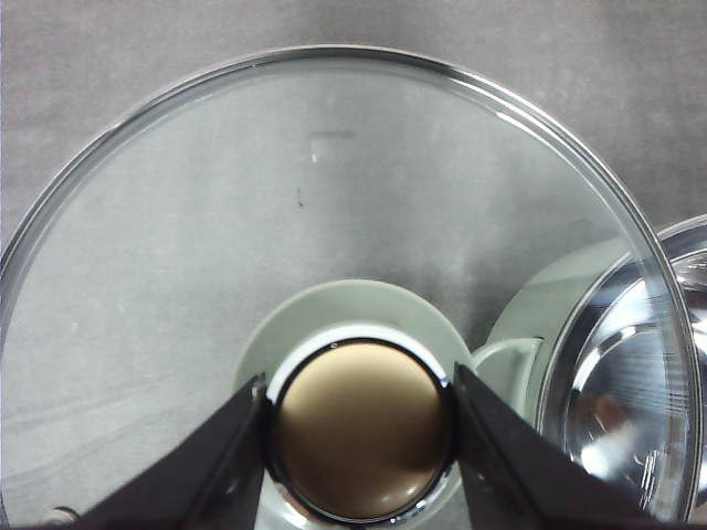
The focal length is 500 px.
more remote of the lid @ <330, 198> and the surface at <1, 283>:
lid @ <330, 198>
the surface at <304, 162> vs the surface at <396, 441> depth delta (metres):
0.309
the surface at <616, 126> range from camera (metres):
0.400
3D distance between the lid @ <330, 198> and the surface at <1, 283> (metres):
0.255
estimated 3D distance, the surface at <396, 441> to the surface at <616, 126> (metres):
0.392
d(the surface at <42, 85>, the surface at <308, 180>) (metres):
0.231
